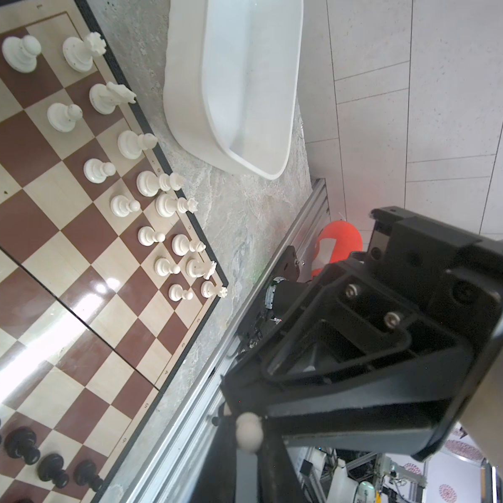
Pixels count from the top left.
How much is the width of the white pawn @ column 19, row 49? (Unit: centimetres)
2.2 centimetres
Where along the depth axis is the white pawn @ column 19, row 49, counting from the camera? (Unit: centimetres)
15.9 centimetres
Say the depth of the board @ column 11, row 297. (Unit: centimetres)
17.4 centimetres
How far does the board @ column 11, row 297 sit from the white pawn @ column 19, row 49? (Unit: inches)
5.3 inches
